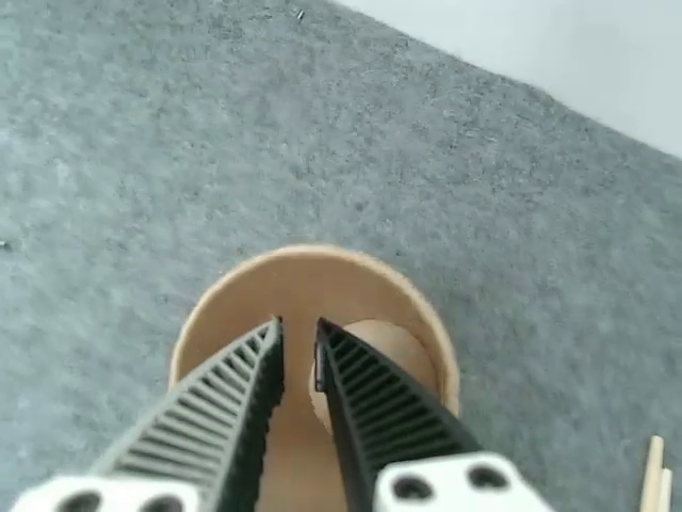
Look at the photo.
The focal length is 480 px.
<question>Guess how far pixel column 252, row 172 is from the lens. Write numbers in words.</question>
<answer>Twenty-six centimetres</answer>
<question>Guess how far pixel column 62, row 354 is from the lens. Write numbers in words.</question>
<answer>Twenty-two centimetres</answer>
<question>Guess how far pixel column 255, row 398 is from the lens. Write numbers in words.</question>
<answer>Ten centimetres</answer>
<question>Guess how far pixel column 29, row 325 is from the lens. Write numbers in words.</question>
<answer>Twenty-three centimetres</answer>
<question>Guess how far pixel column 266, row 190 is from the lens. Write numbers in words.</question>
<answer>Twenty-six centimetres</answer>
<question>Guess how far pixel column 113, row 347 is from the lens. Write numbers in words.</question>
<answer>Twenty-two centimetres</answer>
